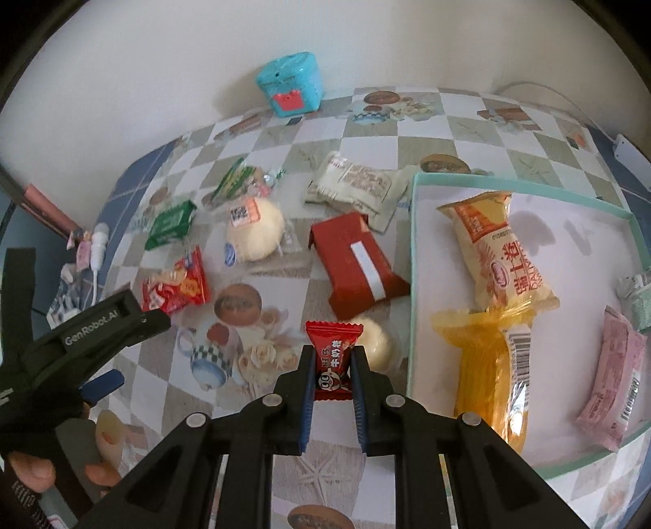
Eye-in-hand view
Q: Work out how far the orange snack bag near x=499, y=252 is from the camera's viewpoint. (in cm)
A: The camera is 13.4 cm from the orange snack bag near x=499, y=252.
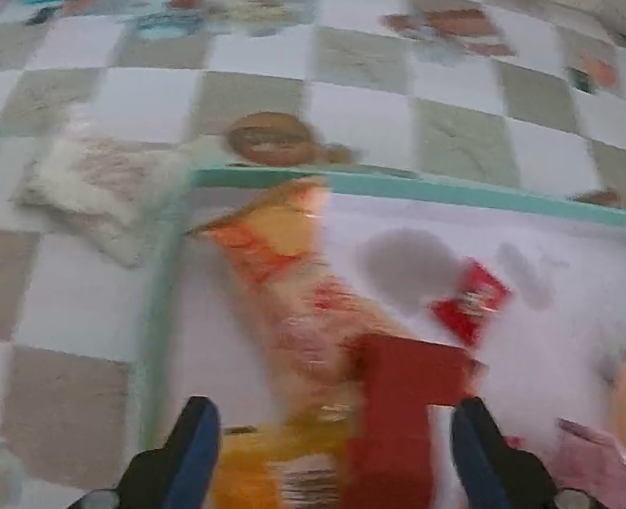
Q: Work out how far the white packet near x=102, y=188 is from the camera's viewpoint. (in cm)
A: The camera is 23.0 cm from the white packet near x=102, y=188.
